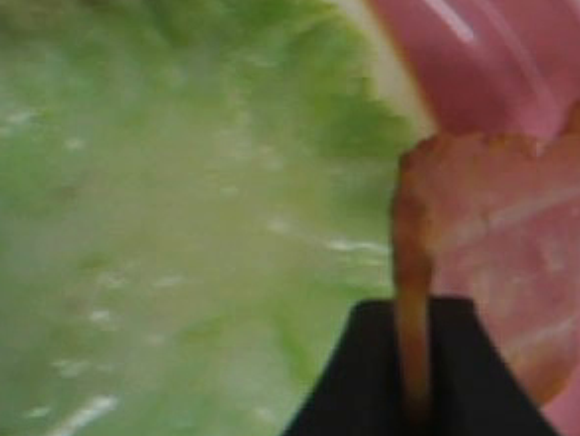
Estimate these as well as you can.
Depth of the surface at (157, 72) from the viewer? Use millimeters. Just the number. 185
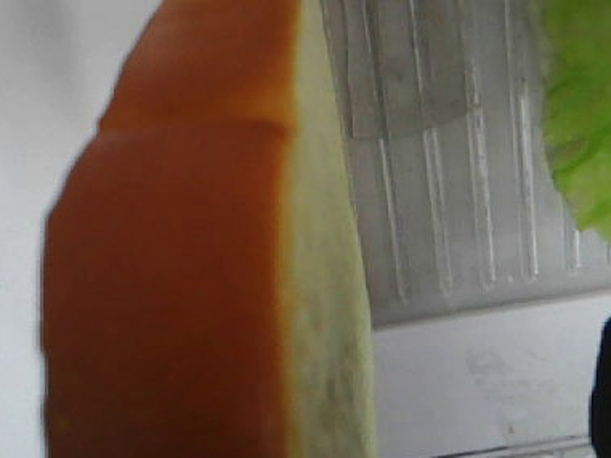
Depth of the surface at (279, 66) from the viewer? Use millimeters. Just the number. 85
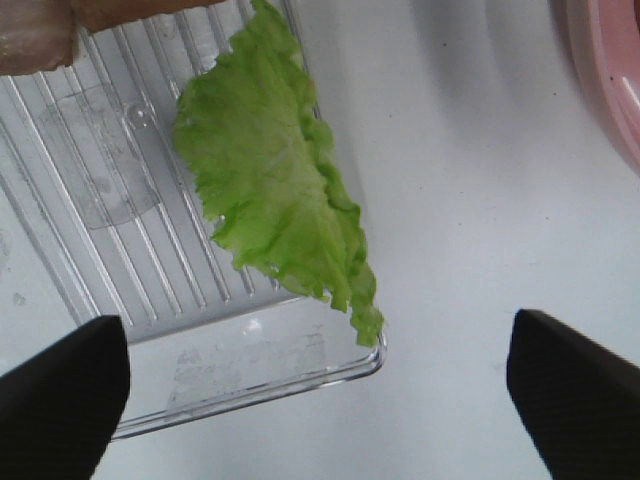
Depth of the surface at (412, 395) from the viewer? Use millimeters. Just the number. 237
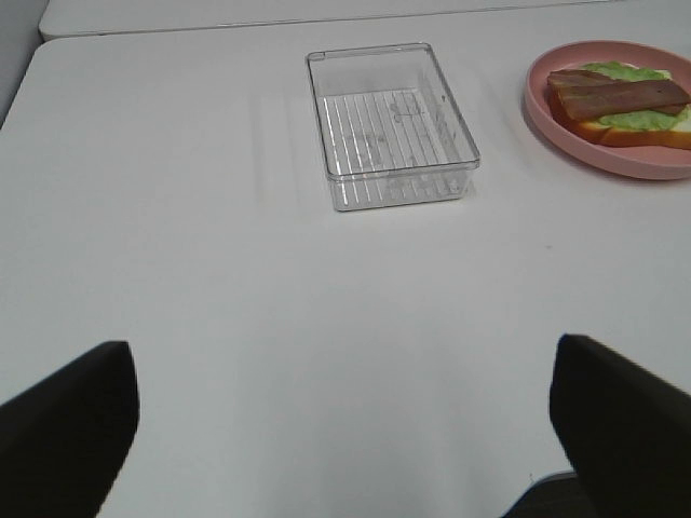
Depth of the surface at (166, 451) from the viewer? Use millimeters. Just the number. 344
